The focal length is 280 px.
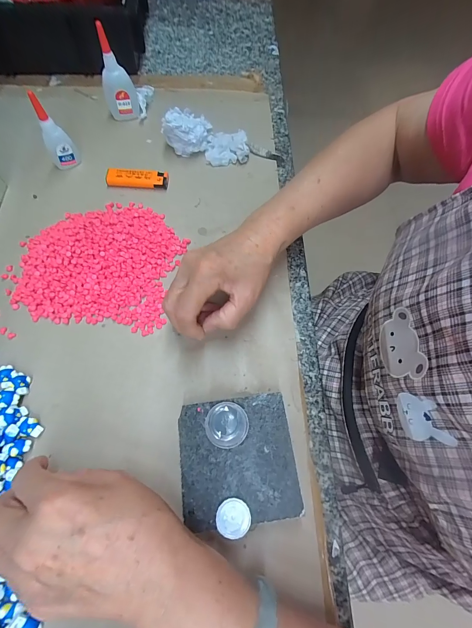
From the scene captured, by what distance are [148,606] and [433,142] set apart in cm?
40.5

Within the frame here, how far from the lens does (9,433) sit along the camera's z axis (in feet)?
0.824

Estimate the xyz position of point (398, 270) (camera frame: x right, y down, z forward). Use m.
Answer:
(0.131, -0.035, 0.229)

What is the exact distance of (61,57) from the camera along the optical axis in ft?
1.573

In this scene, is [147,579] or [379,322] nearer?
[147,579]

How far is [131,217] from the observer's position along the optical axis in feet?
1.179

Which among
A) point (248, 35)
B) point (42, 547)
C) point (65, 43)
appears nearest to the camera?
point (42, 547)

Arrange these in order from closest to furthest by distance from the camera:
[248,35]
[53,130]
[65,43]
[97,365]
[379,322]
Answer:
[379,322] < [97,365] < [53,130] < [65,43] < [248,35]

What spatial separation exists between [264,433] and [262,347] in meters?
0.087

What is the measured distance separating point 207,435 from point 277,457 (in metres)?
0.063

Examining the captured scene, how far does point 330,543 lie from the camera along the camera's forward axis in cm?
24.6

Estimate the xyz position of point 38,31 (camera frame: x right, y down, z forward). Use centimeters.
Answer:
(-30.8, -44.1, 44.4)

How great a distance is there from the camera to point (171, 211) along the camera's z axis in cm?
37.7

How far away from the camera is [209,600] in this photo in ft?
0.522

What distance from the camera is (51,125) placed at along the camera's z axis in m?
0.354

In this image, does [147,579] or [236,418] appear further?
[236,418]

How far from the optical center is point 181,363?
294mm

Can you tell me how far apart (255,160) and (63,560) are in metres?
0.467

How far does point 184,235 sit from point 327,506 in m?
0.327

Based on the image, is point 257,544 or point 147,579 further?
point 257,544

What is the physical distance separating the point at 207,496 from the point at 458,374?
204mm

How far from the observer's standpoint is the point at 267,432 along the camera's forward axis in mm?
254

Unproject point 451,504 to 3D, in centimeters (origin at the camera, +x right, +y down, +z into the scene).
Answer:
(13.3, 11.8, 17.6)
